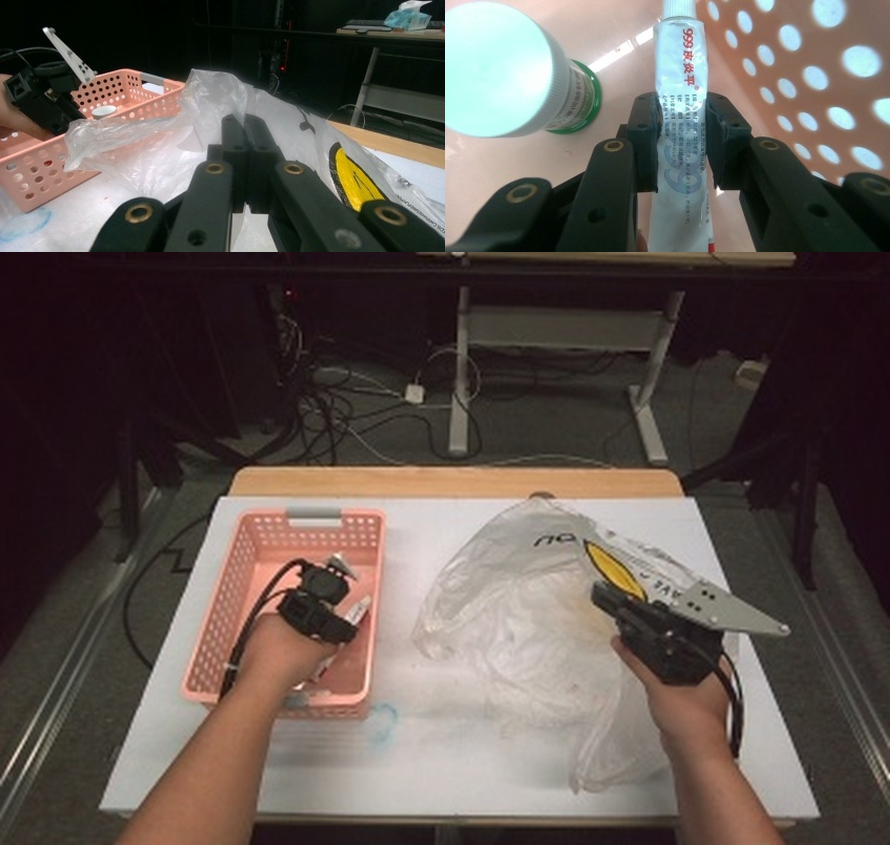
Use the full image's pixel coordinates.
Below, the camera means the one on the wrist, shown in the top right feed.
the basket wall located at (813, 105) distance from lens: 8.0cm
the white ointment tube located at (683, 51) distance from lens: 8.6cm
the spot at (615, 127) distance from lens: 12.1cm
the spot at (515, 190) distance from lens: 5.8cm
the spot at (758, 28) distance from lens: 8.2cm
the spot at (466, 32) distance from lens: 6.7cm
